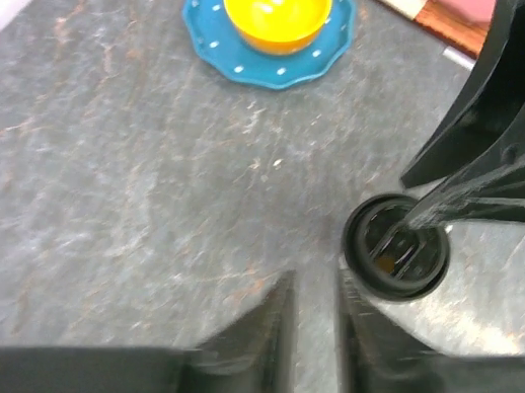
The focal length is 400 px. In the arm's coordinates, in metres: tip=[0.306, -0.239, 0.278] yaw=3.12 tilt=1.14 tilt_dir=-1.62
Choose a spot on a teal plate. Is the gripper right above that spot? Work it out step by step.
Teal plate: at (219, 45)
Where the gripper would land: (304, 311)
Offset right in the image: about -0.101 m
Offset up in the image: about 0.302 m
Image right, in the arm's axes = (cos(yaw), sin(yaw)) = (cos(3.12), sin(3.12)) = (-1.000, 0.022)
Image up, in the arm's axes = (-sin(yaw), cos(yaw)) = (-0.022, -1.000)
Move = offset right * image right + offset up * image up = -0.101 * (-1.000, 0.022) + 0.302 * (-0.022, -1.000) = (0.094, -0.304) m
Goal = tip + move = (0.306, -0.239) + (0.094, -0.304) = (0.400, -0.543) m
Length of the move = sqrt(0.094^2 + (-0.304)^2) = 0.318 m
Lined up (within 0.02 m)? 0.318 >= 0.02, so no
